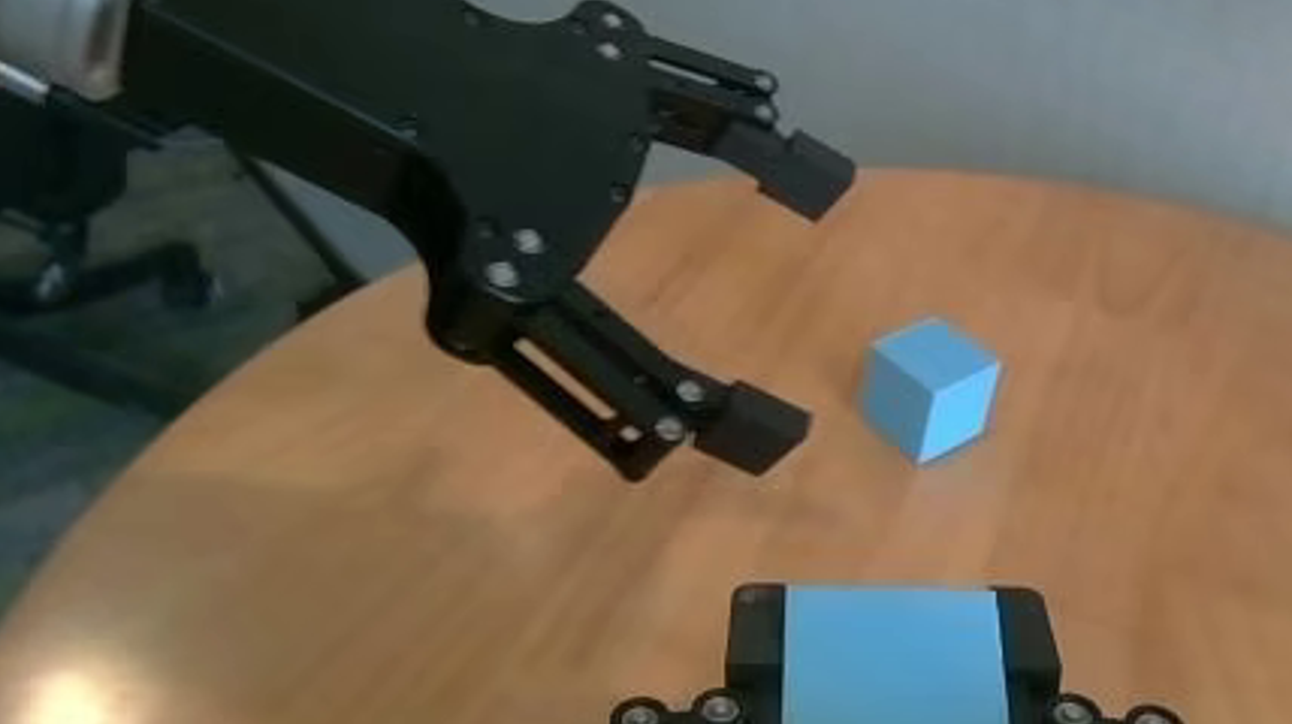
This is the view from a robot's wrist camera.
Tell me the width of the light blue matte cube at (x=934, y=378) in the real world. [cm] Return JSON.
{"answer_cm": 5}
